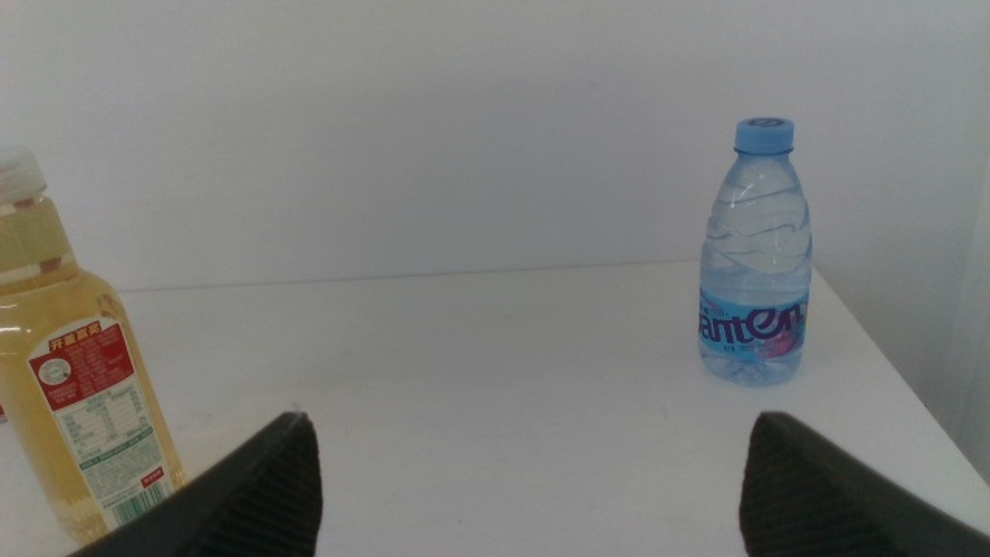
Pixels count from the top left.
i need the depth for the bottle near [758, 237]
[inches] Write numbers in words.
sixteen inches
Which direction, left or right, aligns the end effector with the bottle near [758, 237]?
right
